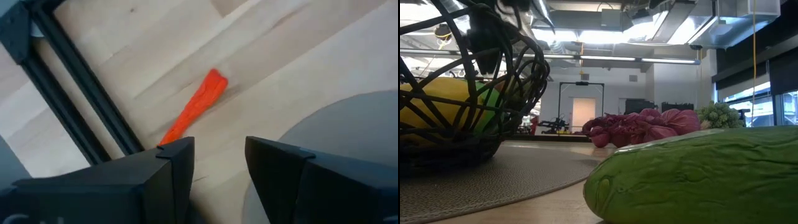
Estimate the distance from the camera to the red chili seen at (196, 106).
Close to 0.250m.

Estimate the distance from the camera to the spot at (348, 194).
Close to 0.046m.

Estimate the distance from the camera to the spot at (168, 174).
Close to 0.061m.

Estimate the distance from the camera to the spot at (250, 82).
Close to 0.260m.

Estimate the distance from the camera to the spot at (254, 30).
Close to 0.250m.

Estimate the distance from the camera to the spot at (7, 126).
Close to 0.303m.

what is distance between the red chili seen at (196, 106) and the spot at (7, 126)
Looks like 0.294m.

